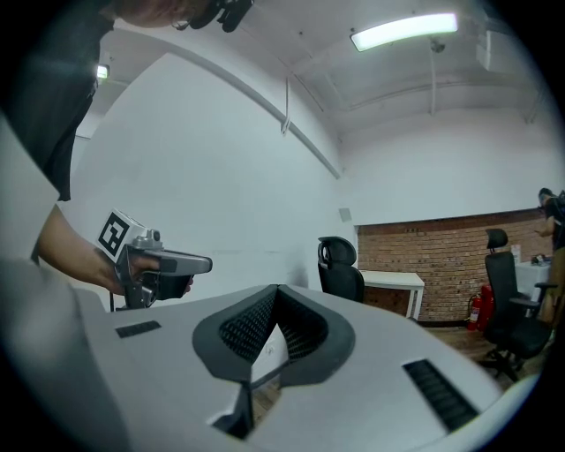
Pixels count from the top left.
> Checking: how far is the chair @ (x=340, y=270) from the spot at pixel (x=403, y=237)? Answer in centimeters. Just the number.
158.8
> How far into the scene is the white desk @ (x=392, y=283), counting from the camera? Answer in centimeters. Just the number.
104.8
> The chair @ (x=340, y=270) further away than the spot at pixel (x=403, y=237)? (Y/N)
N
